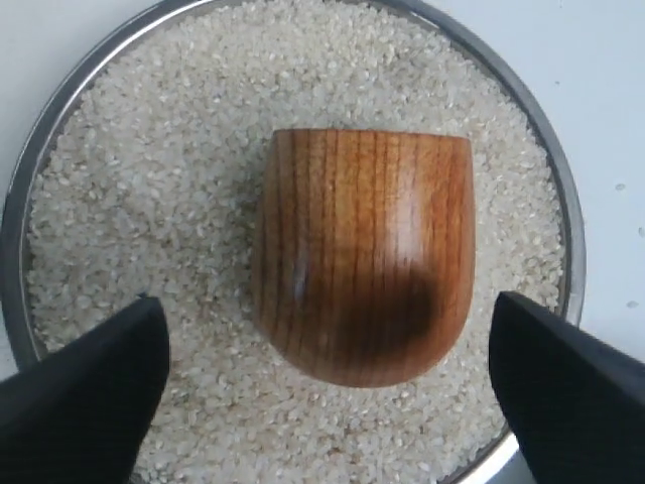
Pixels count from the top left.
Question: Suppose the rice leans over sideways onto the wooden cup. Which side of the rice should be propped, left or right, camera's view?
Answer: Right.

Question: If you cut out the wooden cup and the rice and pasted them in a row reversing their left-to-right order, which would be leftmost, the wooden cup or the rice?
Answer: The wooden cup.

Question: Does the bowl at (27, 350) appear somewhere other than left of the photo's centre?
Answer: No.

